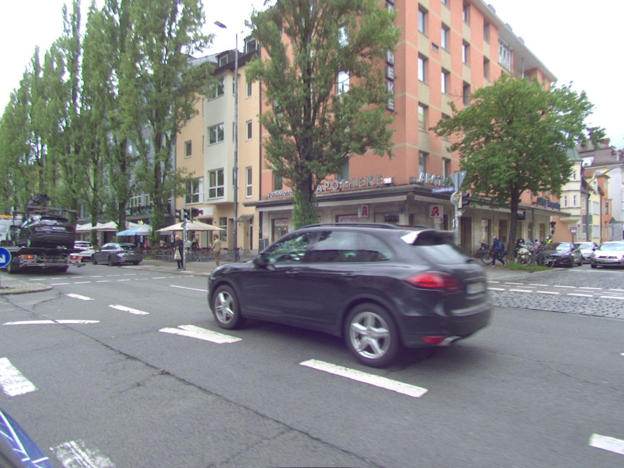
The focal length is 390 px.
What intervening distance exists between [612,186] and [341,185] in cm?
6664

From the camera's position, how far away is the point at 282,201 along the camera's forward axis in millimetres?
26891

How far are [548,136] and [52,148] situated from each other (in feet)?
182

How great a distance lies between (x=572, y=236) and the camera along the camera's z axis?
1894 inches

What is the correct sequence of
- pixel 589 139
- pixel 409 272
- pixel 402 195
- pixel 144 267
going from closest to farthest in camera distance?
pixel 409 272 → pixel 589 139 → pixel 402 195 → pixel 144 267

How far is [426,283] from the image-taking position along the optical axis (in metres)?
4.07

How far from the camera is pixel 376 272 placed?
4.40m

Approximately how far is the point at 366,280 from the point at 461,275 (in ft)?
3.49

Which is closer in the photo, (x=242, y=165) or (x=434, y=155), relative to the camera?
(x=434, y=155)

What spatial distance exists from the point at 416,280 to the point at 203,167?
33264 millimetres

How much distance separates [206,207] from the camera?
36.8 meters

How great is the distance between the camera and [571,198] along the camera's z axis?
47.6 m

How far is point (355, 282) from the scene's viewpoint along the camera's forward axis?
4781mm

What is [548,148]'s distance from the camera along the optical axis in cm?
1584

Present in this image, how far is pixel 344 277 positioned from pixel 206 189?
3172cm

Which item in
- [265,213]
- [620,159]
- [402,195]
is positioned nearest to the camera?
[402,195]

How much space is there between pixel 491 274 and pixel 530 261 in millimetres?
725

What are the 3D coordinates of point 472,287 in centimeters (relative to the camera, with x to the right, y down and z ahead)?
(155, 50, 372)

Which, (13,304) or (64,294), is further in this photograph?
(64,294)

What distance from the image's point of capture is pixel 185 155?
39896 mm

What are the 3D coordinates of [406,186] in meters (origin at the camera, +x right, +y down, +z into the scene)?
(4.93, -2.42, 20.13)

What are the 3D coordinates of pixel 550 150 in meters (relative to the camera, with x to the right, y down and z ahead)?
(10.12, -3.43, 16.36)

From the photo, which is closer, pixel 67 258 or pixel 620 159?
pixel 67 258
